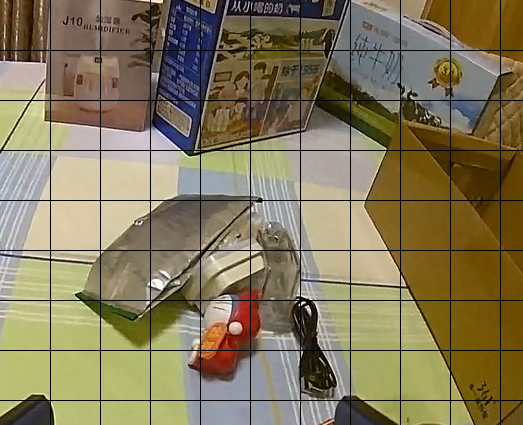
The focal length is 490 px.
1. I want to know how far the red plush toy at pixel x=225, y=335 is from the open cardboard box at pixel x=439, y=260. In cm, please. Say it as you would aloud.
twenty-five centimetres
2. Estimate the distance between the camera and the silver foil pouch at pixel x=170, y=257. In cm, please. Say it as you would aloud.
forty centimetres
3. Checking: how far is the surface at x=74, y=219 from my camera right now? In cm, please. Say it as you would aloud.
forty-seven centimetres
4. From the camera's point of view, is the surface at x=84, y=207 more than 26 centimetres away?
yes
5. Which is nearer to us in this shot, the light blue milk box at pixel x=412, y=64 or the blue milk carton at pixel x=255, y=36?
the blue milk carton
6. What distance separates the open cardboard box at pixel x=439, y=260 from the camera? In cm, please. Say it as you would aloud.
forty-eight centimetres
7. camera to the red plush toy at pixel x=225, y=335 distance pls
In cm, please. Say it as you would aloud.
thirty-six centimetres
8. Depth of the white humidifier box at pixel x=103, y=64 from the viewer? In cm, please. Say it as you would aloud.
fifty-seven centimetres
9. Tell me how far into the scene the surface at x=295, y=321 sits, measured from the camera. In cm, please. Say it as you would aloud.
forty-three centimetres
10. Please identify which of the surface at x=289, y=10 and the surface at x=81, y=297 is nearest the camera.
the surface at x=81, y=297
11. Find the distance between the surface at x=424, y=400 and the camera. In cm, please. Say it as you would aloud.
forty-one centimetres
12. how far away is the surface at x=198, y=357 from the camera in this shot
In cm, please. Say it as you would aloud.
thirty-six centimetres
